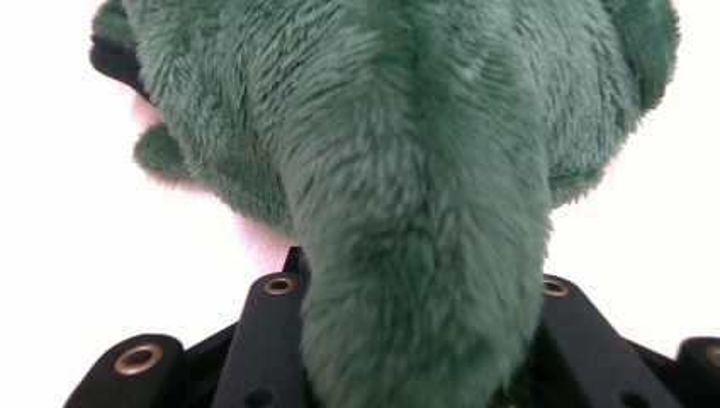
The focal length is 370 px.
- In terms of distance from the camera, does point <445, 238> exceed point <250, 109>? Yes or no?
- no
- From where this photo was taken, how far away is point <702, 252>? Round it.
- 0.13 m
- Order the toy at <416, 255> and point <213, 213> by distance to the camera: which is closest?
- the toy at <416, 255>
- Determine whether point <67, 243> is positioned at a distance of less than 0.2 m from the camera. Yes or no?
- yes
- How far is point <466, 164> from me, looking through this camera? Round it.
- 0.06 m
